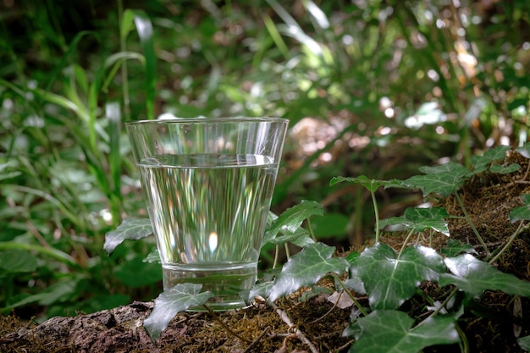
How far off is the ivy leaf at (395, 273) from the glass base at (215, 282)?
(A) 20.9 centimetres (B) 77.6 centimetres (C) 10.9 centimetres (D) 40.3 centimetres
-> (C) 10.9 centimetres
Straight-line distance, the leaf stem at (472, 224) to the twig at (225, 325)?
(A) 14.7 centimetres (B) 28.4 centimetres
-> (A) 14.7 centimetres
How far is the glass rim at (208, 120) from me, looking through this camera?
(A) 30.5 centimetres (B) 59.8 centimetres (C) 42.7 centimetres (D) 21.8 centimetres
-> (C) 42.7 centimetres
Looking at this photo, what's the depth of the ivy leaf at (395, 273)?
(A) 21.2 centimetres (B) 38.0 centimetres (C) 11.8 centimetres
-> (B) 38.0 centimetres
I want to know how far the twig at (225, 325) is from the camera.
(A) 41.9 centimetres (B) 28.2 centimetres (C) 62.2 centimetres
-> (A) 41.9 centimetres
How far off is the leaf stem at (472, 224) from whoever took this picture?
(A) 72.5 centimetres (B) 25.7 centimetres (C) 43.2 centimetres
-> (C) 43.2 centimetres
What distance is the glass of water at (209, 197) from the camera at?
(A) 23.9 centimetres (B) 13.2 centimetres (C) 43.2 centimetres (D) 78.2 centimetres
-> (C) 43.2 centimetres
